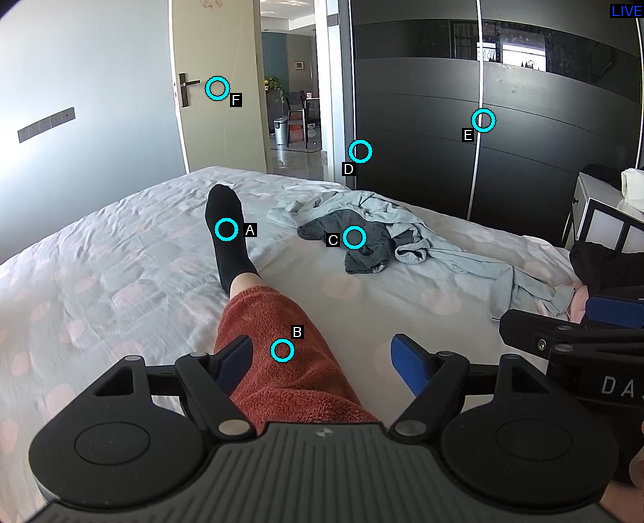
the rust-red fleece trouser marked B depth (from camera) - 29 centimeters.
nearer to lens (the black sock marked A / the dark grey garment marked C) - The black sock.
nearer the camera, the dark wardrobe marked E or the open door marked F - The dark wardrobe.
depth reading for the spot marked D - 192 centimeters.
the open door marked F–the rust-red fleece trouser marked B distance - 223 centimeters.
